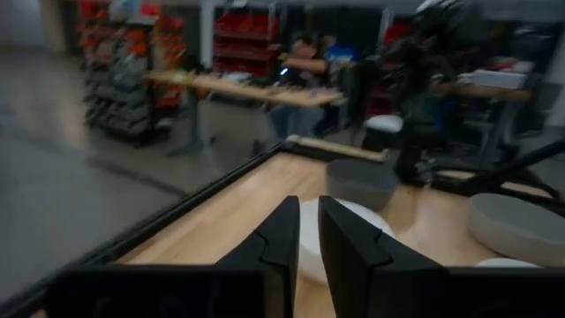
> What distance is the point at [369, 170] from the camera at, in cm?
about 68 cm
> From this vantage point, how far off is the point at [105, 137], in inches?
about 133 in
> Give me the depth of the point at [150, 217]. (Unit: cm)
about 47 cm
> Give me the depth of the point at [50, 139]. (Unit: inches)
about 125 in
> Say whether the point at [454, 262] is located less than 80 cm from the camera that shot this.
yes
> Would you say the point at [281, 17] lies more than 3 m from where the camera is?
yes
